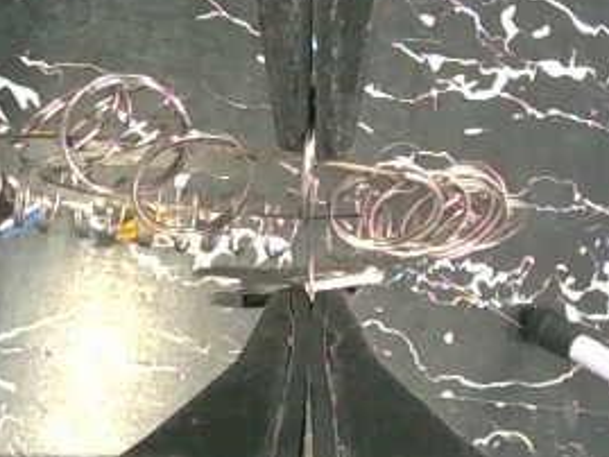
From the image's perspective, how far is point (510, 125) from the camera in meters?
0.449

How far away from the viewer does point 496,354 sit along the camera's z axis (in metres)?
0.441

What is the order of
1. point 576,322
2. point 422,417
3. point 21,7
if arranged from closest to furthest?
point 422,417 < point 21,7 < point 576,322

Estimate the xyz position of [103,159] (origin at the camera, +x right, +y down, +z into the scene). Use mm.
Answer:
(-84, -29, 370)

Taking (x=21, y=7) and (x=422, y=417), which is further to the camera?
(x=21, y=7)

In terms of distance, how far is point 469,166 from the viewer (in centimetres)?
43.6

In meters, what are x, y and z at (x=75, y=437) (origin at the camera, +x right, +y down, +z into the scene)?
(-0.093, 0.085, 0.366)

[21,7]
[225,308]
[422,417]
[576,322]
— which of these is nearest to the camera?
[422,417]

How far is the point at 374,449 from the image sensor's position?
0.082m

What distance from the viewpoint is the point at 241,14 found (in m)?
0.397

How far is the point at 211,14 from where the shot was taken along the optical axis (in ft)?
1.286

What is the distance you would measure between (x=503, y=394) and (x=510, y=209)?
92mm

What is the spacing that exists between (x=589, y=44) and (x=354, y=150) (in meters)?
0.153

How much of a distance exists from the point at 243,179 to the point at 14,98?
0.102 metres

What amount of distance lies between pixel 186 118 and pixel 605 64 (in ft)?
0.767

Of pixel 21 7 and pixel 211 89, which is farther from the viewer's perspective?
pixel 211 89

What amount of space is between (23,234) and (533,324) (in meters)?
0.244

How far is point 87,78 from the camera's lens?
37.2cm

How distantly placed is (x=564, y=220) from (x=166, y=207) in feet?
0.688

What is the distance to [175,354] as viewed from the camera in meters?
0.382

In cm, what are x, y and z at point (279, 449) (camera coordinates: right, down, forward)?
(-0.2, 2.0, 8.3)

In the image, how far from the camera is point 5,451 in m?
0.356
